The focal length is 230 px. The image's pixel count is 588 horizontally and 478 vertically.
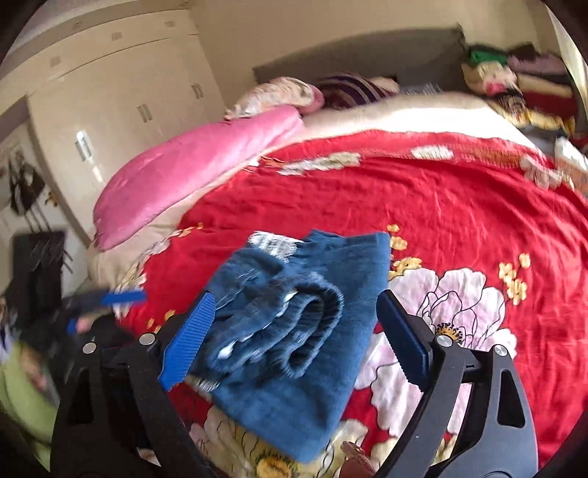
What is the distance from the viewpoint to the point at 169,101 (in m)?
1.987

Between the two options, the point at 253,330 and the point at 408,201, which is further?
the point at 408,201

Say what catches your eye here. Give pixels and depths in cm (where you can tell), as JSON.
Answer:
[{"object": "pants", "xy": [294, 331], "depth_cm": 17.1}, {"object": "wardrobe", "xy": [110, 92]}, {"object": "pink quilt", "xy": [191, 173], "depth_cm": 74.0}]

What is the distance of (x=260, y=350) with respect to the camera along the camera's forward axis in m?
0.154

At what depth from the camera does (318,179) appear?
1.431 ft

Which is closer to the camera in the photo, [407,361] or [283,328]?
[407,361]

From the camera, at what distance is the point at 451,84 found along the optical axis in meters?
1.167

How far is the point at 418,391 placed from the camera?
0.401 feet

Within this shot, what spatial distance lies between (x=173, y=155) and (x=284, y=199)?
613 millimetres

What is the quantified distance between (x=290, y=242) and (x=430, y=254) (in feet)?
0.539

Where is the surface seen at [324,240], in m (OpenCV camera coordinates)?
(0.036, 0.006, 0.260)

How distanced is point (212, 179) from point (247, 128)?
0.879 ft

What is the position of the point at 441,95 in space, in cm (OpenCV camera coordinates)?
(98.0, -92.4, 104.4)

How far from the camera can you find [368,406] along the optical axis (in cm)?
13.0

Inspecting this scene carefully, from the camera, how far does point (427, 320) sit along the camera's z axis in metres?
0.163

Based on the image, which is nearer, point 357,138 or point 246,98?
point 357,138

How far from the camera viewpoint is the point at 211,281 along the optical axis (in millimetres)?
243

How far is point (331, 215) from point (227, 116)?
1183 mm
